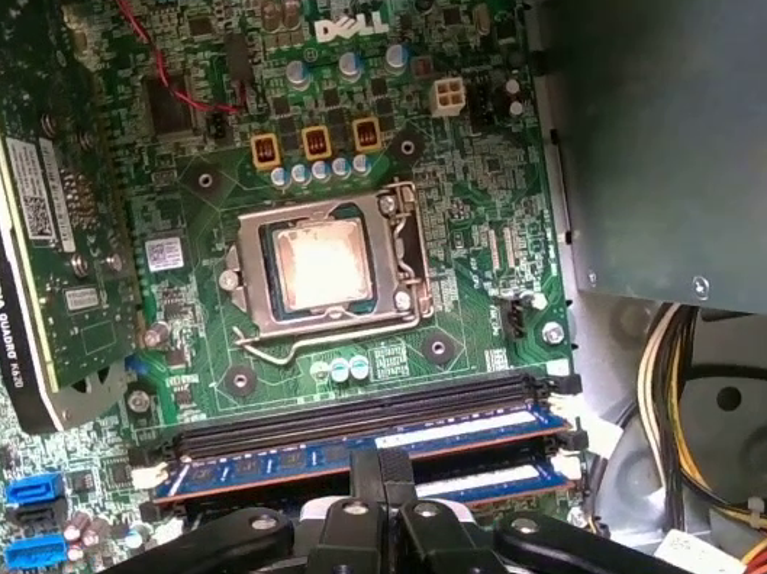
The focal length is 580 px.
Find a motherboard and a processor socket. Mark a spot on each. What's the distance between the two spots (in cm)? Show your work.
Motherboard: pixel (261, 154), depth ≈ 20.4 cm
Processor socket: pixel (332, 270), depth ≈ 20.7 cm
Difference across the image ≈ 4.8 cm
Depth difference = 20.7 − 20.4 = 0.3 cm
Straight-line distance = √(difference across the image² + depth difference²) = √(4.8² + 0.3²) = 4.8 cm
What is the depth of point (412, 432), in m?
0.197
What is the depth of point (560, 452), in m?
0.203
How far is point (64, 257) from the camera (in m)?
0.157
